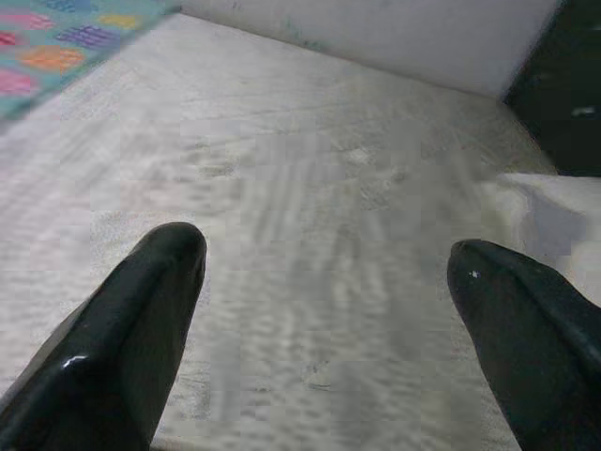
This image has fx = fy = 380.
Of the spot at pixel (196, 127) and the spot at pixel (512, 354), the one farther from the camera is the spot at pixel (196, 127).
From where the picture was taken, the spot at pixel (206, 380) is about 43.2 centimetres away.
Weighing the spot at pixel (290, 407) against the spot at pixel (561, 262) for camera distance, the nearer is the spot at pixel (290, 407).
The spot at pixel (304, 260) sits 60.4 centimetres from the camera.
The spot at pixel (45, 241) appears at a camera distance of 51.1 centimetres.
